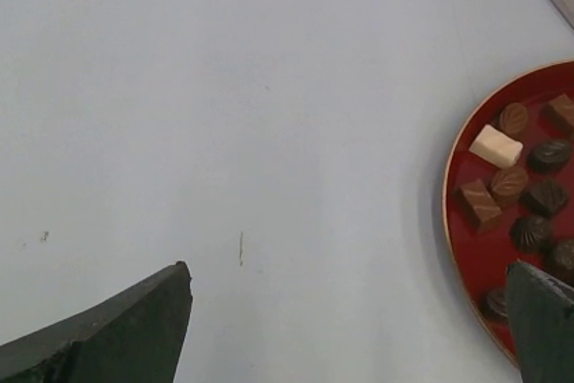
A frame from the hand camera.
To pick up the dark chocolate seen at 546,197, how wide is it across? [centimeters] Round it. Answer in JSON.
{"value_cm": 3}
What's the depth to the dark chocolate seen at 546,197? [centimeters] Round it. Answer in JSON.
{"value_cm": 39}
